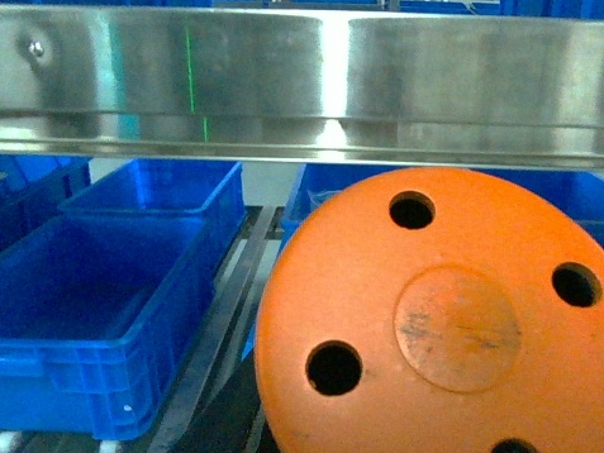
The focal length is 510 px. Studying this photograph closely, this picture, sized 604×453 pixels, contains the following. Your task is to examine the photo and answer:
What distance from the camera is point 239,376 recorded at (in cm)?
8.1

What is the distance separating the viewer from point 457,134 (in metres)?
0.346

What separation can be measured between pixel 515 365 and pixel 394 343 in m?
0.017

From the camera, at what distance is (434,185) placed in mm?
71

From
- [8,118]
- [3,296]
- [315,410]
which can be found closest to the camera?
[315,410]

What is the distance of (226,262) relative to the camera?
120.4 cm

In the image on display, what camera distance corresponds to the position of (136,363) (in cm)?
67.7

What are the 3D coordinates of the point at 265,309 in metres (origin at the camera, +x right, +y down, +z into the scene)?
(-0.005, 0.012, 0.073)

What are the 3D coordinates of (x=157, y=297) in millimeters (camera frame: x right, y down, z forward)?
(-204, 102, 745)

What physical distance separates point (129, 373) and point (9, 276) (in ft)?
1.227

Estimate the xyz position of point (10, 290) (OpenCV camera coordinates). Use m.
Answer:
(-0.493, 0.109, 0.904)

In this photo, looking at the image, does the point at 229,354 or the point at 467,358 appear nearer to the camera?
the point at 467,358

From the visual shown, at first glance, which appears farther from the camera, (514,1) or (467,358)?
(514,1)

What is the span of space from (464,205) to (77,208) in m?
1.191

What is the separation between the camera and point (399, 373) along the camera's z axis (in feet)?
0.227

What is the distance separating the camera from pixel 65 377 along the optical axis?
0.667m

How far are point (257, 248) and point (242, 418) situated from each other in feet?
3.730

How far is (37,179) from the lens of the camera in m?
1.243

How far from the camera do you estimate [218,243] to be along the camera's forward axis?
45.51 inches

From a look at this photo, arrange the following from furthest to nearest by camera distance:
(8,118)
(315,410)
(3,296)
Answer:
(3,296)
(8,118)
(315,410)

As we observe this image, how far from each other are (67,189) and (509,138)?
1.280m

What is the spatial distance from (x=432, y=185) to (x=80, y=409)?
28.93 inches

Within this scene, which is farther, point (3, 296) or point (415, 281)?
point (3, 296)
